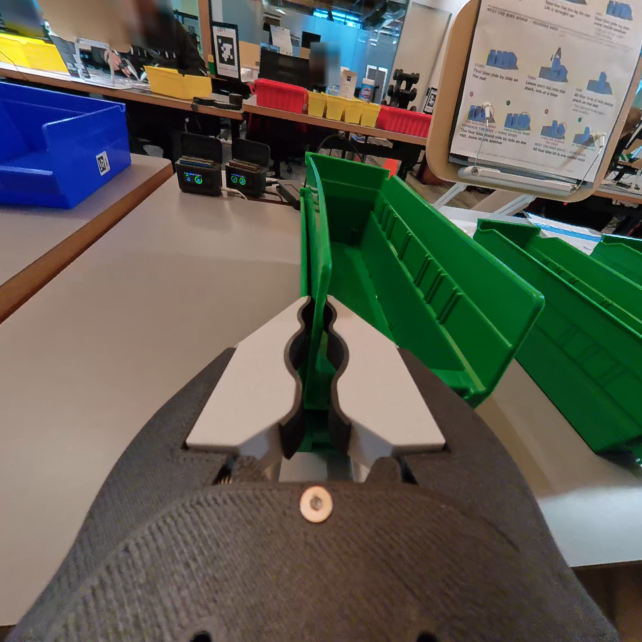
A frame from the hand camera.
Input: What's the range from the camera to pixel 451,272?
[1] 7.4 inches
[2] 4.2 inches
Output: [1]
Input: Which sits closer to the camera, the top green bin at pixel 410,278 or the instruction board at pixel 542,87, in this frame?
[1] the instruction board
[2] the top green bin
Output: [2]
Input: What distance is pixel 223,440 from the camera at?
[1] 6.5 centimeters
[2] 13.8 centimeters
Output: [1]
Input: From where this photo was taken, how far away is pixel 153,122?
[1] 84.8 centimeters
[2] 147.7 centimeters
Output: [2]
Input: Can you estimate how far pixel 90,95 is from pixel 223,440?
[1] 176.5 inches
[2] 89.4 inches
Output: [2]
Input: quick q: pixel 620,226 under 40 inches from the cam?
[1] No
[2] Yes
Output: [1]
